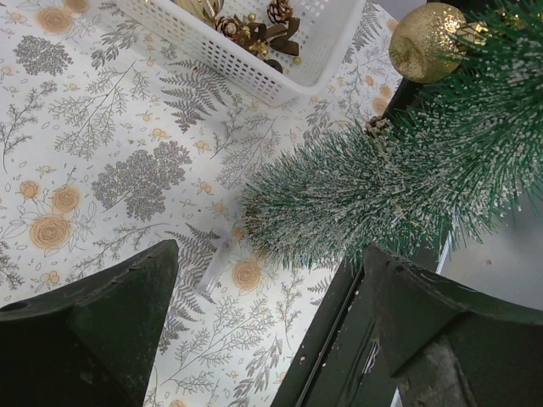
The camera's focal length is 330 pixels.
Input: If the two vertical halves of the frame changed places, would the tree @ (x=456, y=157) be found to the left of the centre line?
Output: yes
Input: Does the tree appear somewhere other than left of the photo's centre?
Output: yes
